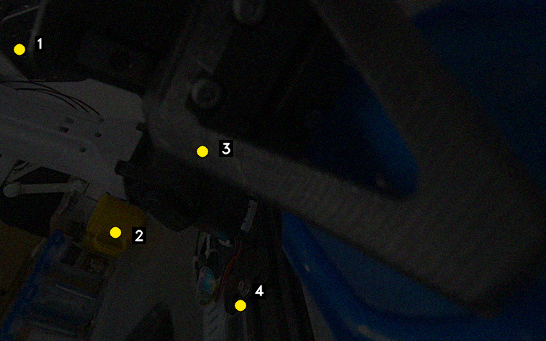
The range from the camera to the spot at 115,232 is 65 cm.
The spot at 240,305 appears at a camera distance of 31 cm.
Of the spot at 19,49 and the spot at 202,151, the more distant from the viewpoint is the spot at 19,49.
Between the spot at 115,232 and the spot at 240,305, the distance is 46 cm.
